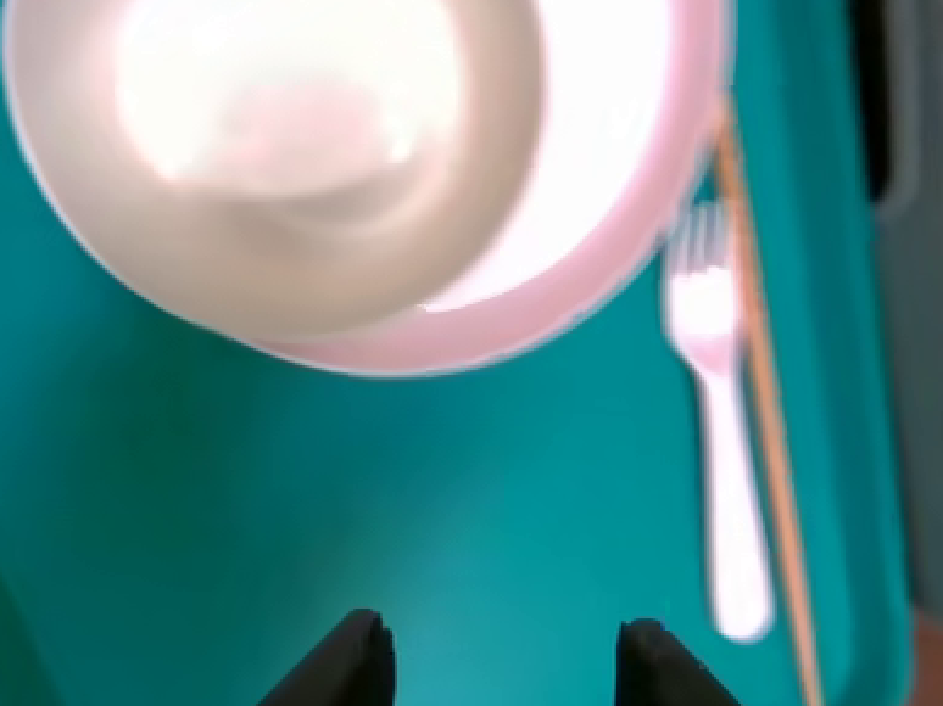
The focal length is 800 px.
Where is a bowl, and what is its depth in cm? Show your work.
Pixel: (274, 79)
Edges: (18, 136), (539, 136)
Apparent size = 539 - 18 = 521 px
Real size: about 12.9 cm
Distance = focal length * real size / apparent size = 800 * 12.9 / 521 = 19.8 cm
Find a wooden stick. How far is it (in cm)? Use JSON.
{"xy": [729, 159], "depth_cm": 24.9}
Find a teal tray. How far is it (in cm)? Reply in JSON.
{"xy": [159, 492], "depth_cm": 24.2}
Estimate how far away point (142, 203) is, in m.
0.213
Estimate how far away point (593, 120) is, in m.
0.237
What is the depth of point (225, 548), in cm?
25.0
